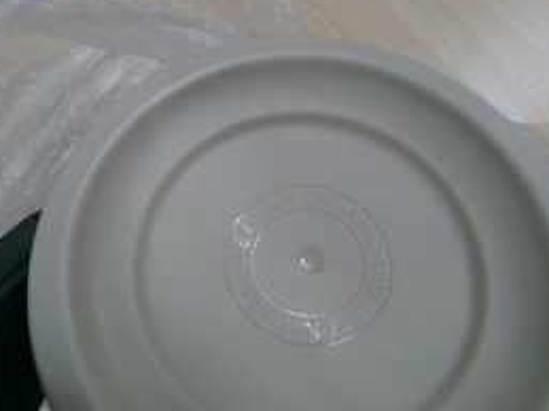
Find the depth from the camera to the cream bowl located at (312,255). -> 7.6 centimeters from the camera.
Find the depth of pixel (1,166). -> 17.3 centimeters from the camera.
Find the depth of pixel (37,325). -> 6.1 centimeters from the camera.
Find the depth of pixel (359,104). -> 8.0 centimeters from the camera.
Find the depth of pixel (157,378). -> 6.4 centimeters from the camera.
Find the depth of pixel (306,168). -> 8.0 centimeters from the camera.
